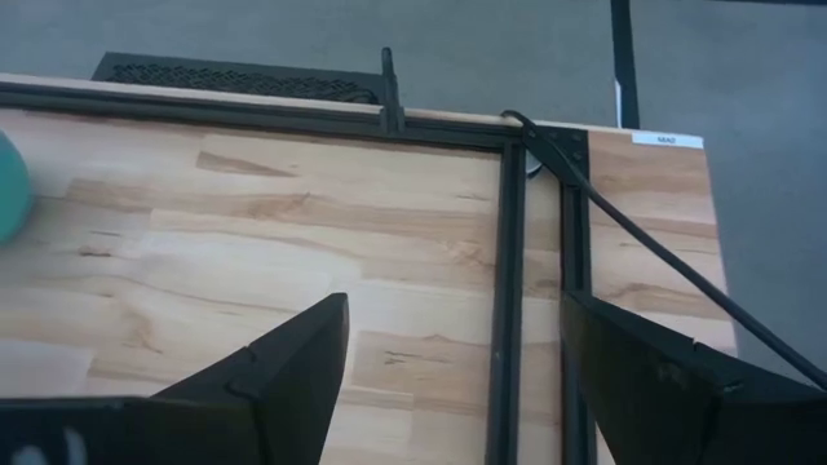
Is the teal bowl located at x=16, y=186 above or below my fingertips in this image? The teal bowl located at x=16, y=186 appears above the fingertips in the image.
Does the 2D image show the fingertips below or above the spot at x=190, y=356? In the 2D image, the fingertips are above the spot at x=190, y=356.
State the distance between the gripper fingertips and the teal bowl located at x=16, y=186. I'd put it at 435 mm.
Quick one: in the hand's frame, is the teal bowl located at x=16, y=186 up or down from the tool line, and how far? Go 31 mm down.
